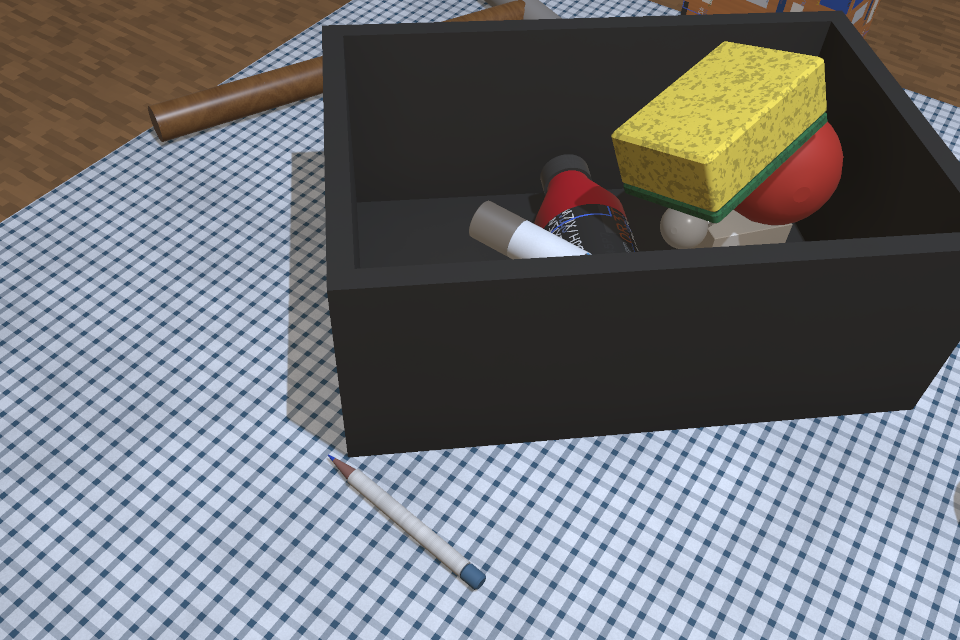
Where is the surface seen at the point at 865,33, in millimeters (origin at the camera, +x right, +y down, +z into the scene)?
(251, -187, 575)

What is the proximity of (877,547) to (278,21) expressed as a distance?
5.877 feet

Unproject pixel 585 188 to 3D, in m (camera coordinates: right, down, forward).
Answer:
(0.059, -0.074, 0.496)

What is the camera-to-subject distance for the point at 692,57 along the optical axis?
512 millimetres

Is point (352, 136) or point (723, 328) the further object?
point (352, 136)

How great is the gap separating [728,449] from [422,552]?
0.165m

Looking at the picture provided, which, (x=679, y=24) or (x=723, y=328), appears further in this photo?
(x=679, y=24)

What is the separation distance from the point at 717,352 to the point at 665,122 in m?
0.113

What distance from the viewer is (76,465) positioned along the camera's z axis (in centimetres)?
42.8

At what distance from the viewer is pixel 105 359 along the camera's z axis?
47.2 centimetres

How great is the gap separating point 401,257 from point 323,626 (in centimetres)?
22.7

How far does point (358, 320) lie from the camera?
0.364 meters

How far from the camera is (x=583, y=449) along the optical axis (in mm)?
447

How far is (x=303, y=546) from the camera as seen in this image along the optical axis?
40.5 centimetres

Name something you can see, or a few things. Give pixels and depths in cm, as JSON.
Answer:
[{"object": "pen", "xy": [412, 525], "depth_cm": 40.5}, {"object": "sponge", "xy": [721, 129], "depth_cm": 40.8}]

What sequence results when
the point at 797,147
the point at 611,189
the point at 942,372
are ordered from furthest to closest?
the point at 611,189 > the point at 942,372 > the point at 797,147

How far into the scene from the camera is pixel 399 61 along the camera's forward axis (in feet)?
1.606

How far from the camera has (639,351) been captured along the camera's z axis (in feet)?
1.324
